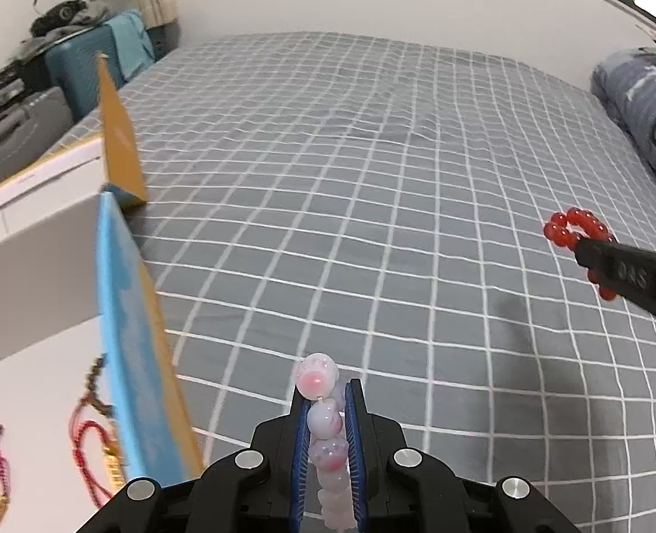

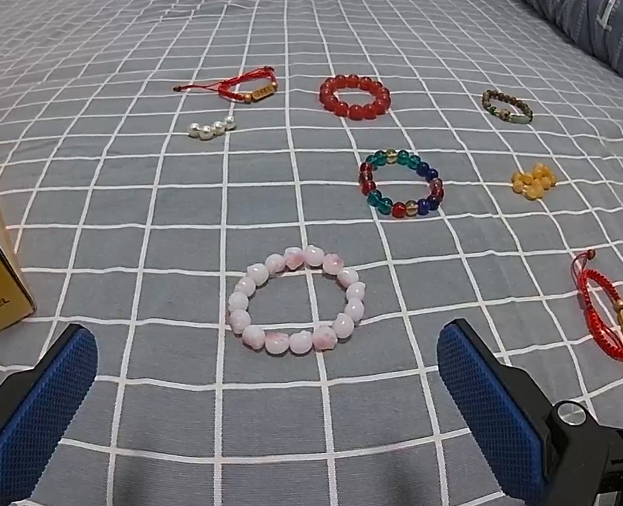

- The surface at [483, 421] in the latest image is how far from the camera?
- Approximately 8.9 cm.
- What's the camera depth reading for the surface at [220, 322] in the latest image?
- Close to 21.5 cm.
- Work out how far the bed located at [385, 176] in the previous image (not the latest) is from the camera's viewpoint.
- Depth: 45.1 cm.
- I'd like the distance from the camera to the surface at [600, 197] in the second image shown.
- 31.2 cm from the camera.
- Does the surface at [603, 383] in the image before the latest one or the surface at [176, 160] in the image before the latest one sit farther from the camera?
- Looks like the surface at [176, 160] in the image before the latest one.
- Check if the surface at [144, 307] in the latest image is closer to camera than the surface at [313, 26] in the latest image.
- yes
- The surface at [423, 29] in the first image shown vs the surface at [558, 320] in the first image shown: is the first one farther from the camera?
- yes
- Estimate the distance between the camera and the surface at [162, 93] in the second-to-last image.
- About 73.4 cm from the camera.
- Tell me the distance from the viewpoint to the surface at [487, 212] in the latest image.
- It's roughly 28.8 cm from the lens.
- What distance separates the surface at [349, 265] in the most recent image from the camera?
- 24.8 cm, roughly.
